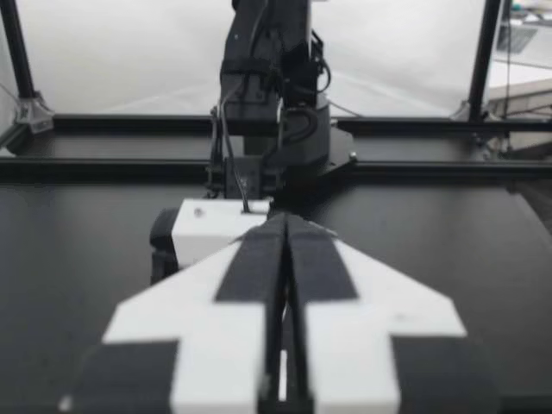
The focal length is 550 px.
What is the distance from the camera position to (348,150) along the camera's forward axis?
787 mm

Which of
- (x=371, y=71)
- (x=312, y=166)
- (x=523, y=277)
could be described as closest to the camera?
(x=523, y=277)

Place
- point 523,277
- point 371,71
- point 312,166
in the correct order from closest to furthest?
1. point 523,277
2. point 312,166
3. point 371,71

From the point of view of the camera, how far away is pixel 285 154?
730mm

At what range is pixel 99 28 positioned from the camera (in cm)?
90.1

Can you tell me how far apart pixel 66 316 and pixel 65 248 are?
11.7cm

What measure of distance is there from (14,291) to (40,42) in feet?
1.643

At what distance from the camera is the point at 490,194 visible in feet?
2.377

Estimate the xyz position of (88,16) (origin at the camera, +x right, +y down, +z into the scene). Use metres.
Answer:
(-0.331, -0.303, 0.888)

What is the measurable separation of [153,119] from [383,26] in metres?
0.413

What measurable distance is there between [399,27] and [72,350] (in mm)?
711

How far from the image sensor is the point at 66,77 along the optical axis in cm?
92.1

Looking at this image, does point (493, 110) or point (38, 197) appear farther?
point (493, 110)

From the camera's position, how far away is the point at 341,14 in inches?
36.60

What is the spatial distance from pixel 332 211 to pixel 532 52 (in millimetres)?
828

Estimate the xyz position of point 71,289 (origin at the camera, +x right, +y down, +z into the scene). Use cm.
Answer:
(-22.2, 8.6, 55.1)

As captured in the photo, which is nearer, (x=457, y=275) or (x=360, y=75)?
(x=457, y=275)

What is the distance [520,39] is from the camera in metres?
1.344

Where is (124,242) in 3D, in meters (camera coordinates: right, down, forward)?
(-0.191, 0.044, 0.623)

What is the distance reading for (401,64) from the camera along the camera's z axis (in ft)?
3.099

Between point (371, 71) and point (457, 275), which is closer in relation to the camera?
point (457, 275)

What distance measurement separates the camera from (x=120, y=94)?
3.158ft

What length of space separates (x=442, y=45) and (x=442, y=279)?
0.490m
